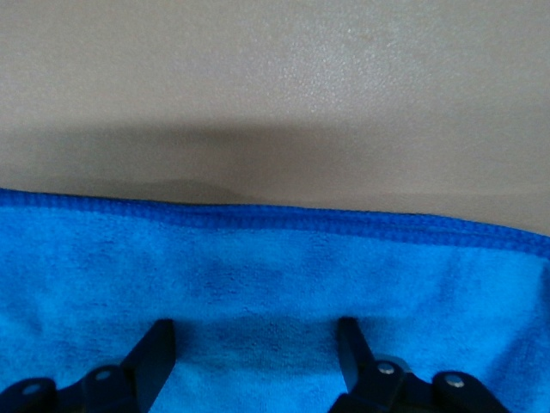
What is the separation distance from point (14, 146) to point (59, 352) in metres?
0.090

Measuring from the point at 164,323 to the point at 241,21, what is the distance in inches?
4.87

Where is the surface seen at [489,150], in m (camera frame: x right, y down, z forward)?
(0.077, -0.021, 0.120)

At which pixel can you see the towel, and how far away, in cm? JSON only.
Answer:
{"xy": [284, 284], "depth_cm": 13.7}

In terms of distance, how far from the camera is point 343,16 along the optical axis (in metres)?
0.108

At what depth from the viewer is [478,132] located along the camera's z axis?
11.8 centimetres

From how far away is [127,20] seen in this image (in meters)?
0.108

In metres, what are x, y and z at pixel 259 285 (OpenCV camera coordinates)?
(-0.007, 0.032, 0.137)

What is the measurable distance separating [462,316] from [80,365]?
169 mm

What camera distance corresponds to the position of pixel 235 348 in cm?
14.5

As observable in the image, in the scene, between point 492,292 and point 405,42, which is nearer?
point 405,42

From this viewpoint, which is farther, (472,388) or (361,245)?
(361,245)

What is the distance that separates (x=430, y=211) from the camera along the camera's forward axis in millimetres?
127

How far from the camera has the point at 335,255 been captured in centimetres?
13.3

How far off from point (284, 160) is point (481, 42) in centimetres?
7.7

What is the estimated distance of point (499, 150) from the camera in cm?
12.0

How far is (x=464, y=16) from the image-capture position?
108mm

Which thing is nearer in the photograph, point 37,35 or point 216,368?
point 37,35
